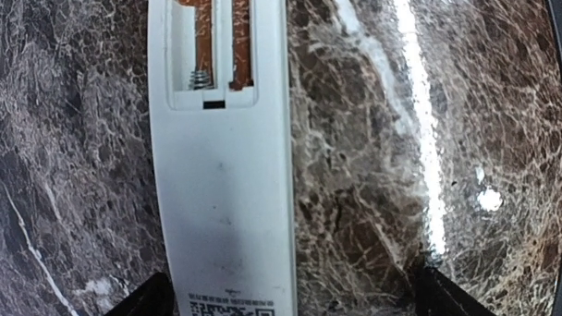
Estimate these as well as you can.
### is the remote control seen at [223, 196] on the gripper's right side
No.

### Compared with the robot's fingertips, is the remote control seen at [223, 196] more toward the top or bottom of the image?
Top.

